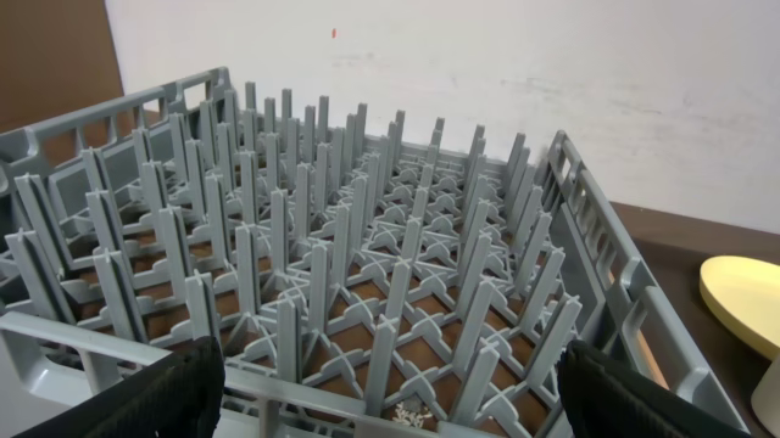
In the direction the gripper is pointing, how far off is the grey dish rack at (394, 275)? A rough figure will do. 15 centimeters ahead.
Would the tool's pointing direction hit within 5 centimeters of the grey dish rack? Nope.
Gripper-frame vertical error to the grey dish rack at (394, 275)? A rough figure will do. Go 8 centimeters down.
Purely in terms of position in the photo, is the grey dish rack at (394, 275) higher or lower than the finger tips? The grey dish rack at (394, 275) is higher in the photo.
